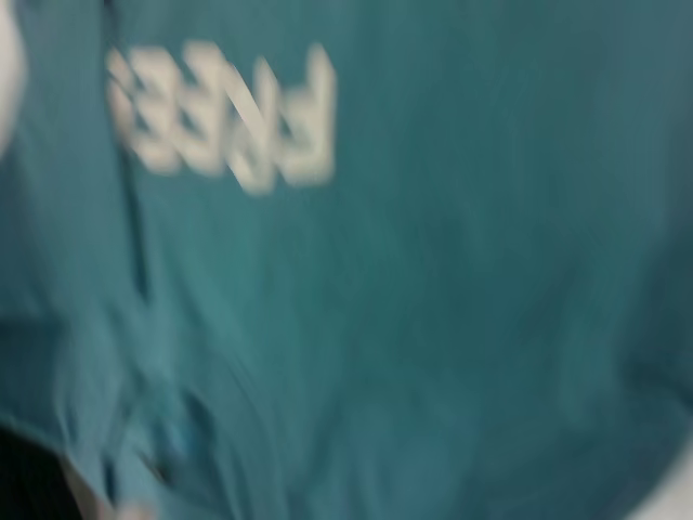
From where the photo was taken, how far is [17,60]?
492mm
